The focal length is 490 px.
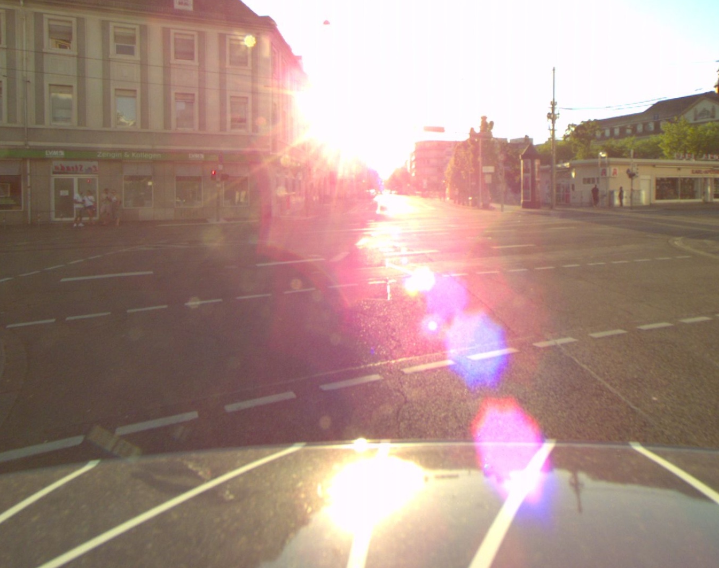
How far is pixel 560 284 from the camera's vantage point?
8.45 meters

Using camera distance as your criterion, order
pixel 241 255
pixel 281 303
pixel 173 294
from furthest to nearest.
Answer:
pixel 241 255, pixel 173 294, pixel 281 303

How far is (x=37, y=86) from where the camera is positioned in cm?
2364

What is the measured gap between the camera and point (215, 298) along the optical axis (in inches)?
317

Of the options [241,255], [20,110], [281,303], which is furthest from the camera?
[20,110]

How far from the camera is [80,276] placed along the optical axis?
1031cm

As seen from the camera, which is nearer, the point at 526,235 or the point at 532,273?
the point at 532,273

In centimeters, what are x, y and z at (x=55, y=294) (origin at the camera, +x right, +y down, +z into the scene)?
(-511, 11, 870)

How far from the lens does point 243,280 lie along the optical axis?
370 inches

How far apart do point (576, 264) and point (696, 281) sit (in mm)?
2375

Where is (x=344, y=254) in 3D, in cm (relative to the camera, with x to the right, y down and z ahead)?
(-35, -79, 1252)

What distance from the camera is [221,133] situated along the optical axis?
2697 centimetres

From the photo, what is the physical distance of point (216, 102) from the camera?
26575 millimetres

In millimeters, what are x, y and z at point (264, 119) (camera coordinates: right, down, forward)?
(-5540, -9596, 27652)

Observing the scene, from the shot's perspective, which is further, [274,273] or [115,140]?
[115,140]

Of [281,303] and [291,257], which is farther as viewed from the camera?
[291,257]

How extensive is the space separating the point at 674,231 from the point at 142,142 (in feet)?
83.6

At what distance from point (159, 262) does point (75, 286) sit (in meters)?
2.59

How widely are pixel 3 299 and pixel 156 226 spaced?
15778 millimetres

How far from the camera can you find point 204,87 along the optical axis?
1032 inches

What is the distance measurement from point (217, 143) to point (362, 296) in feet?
73.7

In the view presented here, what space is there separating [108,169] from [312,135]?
72.3 feet

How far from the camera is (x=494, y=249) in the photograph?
43.2 feet
